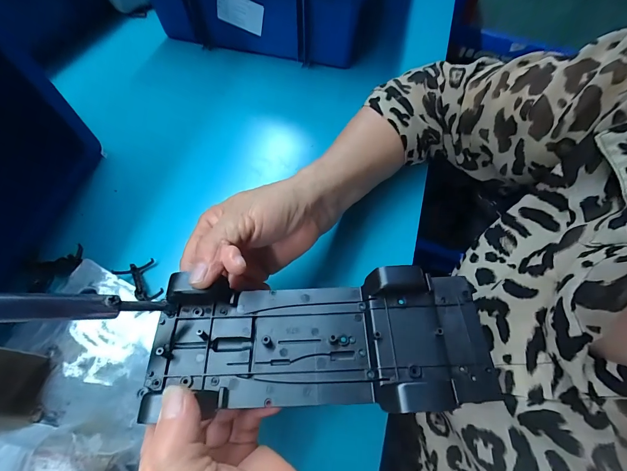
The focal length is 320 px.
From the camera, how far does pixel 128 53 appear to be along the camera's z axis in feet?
1.677

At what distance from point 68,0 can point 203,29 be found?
0.209 m

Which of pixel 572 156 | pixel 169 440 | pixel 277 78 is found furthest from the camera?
pixel 277 78

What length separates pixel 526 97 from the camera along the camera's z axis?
24.6 centimetres

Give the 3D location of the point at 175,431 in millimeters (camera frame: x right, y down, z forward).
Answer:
(-62, 88, 142)

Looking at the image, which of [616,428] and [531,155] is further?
[531,155]

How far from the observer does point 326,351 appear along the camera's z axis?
0.189 m

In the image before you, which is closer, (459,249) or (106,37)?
(106,37)

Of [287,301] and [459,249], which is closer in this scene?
[287,301]

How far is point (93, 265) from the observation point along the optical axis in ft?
0.987

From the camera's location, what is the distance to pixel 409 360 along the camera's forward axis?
0.180 metres

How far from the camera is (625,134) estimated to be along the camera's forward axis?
0.630 feet

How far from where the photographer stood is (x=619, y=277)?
15.8 cm

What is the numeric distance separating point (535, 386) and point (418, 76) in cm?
27.9

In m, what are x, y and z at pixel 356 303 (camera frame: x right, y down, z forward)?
(0.028, 0.044, 0.204)

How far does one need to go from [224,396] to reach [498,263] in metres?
0.231

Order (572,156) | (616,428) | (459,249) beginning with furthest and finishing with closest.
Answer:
1. (459,249)
2. (572,156)
3. (616,428)

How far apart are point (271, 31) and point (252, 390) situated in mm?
435

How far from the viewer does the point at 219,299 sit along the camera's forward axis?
8.03 inches

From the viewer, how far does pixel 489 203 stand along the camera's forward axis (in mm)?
588

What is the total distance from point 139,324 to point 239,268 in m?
0.151

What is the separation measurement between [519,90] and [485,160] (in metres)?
0.085

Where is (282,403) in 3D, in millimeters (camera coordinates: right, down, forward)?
(-17, 93, 175)
